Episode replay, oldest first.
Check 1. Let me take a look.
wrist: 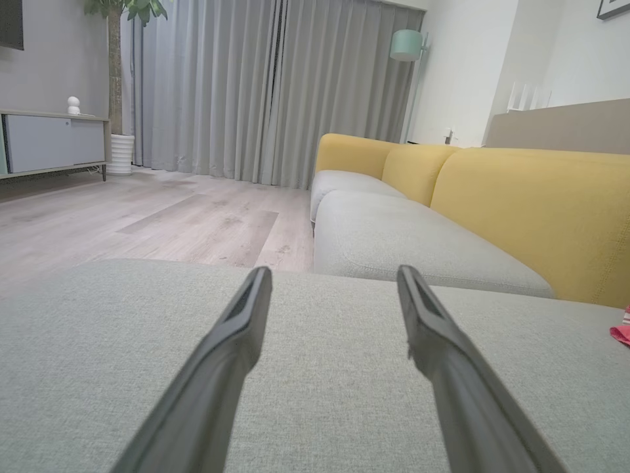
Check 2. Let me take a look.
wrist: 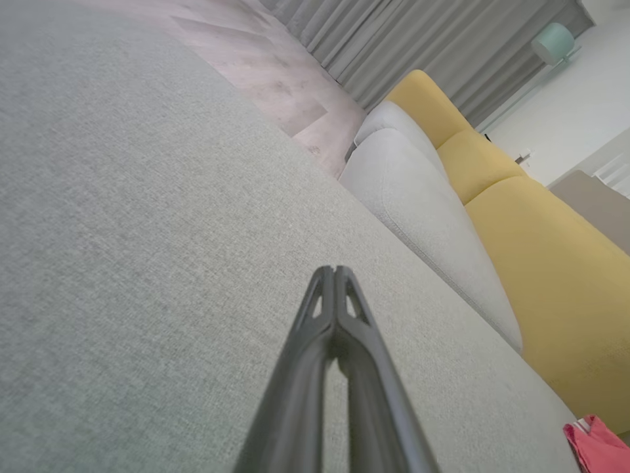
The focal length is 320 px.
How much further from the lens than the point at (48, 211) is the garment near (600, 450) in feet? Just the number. 0.8
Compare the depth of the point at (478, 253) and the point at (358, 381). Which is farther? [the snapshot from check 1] point at (478, 253)
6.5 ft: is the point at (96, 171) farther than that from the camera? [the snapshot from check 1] Yes
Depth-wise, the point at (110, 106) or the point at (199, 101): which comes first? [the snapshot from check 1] point at (110, 106)
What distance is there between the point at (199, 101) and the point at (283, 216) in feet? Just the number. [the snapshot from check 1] 6.6
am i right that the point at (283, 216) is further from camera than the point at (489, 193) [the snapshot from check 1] Yes
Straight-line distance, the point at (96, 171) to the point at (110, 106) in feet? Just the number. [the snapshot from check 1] 2.0
